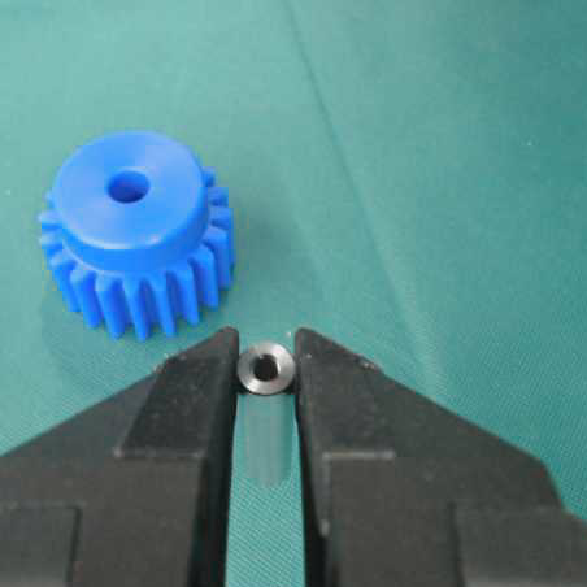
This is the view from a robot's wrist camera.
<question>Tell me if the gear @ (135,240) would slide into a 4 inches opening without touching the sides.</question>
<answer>Yes.</answer>
